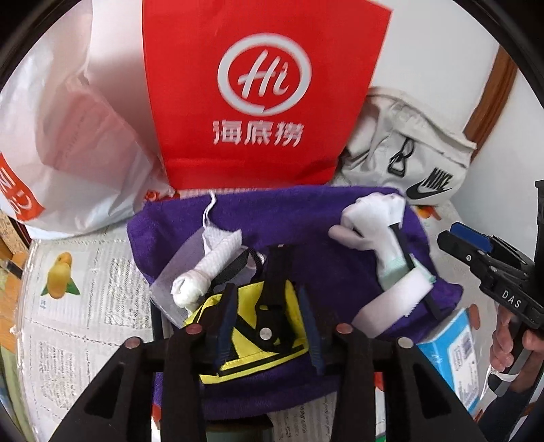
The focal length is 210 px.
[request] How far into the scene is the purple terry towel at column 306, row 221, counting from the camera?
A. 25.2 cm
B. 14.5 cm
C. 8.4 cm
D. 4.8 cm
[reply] A
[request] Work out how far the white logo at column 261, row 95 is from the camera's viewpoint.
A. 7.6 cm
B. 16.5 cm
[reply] B
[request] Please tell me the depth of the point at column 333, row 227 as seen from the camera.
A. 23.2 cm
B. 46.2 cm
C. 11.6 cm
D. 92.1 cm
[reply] A
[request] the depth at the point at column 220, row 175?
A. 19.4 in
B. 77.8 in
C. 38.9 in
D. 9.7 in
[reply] D
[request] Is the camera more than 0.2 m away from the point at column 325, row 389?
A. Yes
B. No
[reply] B
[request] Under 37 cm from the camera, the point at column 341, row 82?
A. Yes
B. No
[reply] A
